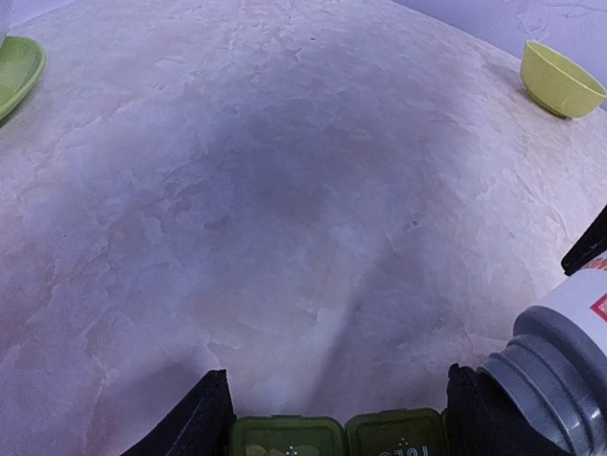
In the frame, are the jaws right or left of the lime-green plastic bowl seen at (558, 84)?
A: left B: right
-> A
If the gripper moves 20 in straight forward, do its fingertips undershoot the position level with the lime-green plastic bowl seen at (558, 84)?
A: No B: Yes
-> A
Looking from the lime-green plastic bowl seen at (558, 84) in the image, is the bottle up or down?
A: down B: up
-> A
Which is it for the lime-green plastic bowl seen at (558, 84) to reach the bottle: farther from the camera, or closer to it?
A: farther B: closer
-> B
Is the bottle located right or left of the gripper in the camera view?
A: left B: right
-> B
